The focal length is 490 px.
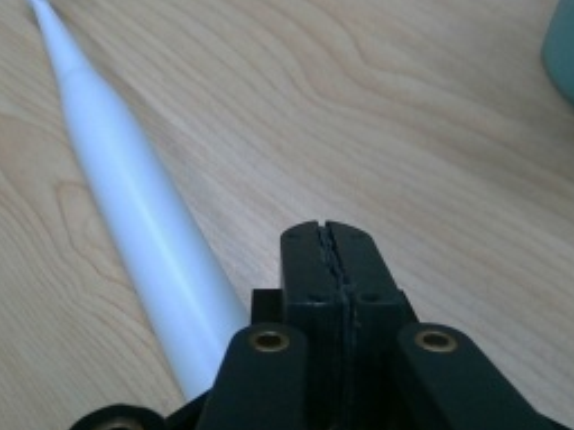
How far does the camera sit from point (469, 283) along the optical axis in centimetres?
15.0

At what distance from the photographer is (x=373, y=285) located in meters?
0.08

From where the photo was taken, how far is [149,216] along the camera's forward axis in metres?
0.15

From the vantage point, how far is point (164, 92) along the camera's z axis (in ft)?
0.64

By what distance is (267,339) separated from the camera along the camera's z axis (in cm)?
7.3

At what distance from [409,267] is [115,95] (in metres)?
0.12

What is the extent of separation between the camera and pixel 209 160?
178mm

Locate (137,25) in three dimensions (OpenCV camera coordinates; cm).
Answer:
(-6.6, -8.3, 21.5)

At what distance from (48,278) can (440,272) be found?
126 millimetres

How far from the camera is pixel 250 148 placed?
0.588 ft

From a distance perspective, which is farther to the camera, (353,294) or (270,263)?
(270,263)

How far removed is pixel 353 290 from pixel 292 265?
0.54 inches

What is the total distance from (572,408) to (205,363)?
101 mm

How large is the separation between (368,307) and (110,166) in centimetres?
11.4

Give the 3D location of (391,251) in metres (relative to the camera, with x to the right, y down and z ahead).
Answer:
(0.033, 0.012, 0.157)

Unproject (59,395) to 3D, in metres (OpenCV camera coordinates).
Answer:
(-0.066, 0.053, 0.139)

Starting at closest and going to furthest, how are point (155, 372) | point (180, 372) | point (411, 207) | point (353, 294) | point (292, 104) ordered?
point (353, 294), point (180, 372), point (155, 372), point (411, 207), point (292, 104)

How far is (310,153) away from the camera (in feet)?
0.58

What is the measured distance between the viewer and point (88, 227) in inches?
6.54

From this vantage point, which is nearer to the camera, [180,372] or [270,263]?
[180,372]

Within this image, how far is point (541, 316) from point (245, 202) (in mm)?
99

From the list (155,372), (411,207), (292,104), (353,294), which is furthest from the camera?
(292,104)

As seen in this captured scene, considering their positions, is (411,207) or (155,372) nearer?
(155,372)
